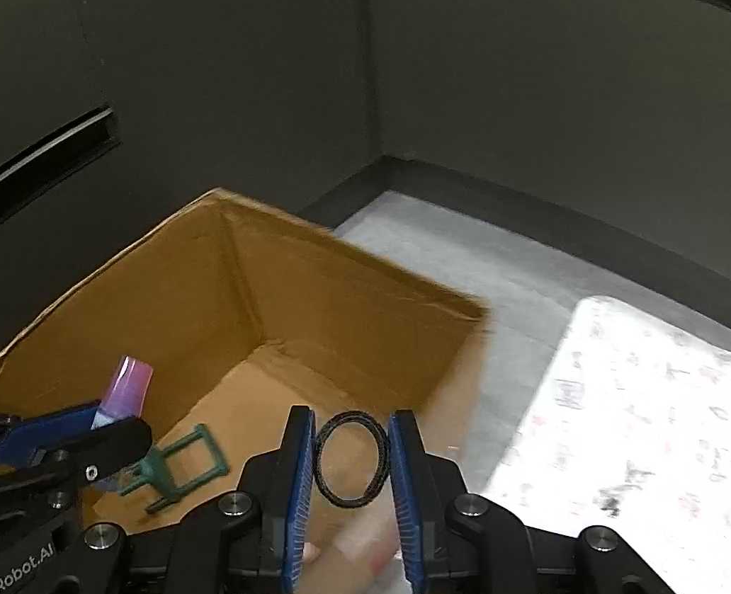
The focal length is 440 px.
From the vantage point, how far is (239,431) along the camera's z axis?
16.52 inches

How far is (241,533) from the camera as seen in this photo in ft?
0.231

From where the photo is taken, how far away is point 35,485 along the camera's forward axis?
0.273 ft

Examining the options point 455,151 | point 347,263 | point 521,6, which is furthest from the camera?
point 455,151

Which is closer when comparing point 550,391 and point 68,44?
point 68,44

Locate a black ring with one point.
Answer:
(350, 458)

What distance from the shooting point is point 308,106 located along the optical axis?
48.6 centimetres

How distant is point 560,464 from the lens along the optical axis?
37.8 cm

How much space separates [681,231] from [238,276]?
51.8 cm

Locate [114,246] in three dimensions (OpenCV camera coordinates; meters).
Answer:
(-0.230, -0.048, 0.351)

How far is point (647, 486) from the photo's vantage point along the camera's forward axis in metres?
0.342

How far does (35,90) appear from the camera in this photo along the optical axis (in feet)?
0.759

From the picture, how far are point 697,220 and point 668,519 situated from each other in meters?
0.334

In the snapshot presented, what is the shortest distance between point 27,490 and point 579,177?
57.1 centimetres

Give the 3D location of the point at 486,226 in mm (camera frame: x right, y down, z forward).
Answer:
(191, -112, 664)

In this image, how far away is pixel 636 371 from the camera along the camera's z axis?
44.4cm

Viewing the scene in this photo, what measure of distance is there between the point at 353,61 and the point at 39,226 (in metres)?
0.424

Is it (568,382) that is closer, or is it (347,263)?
(347,263)
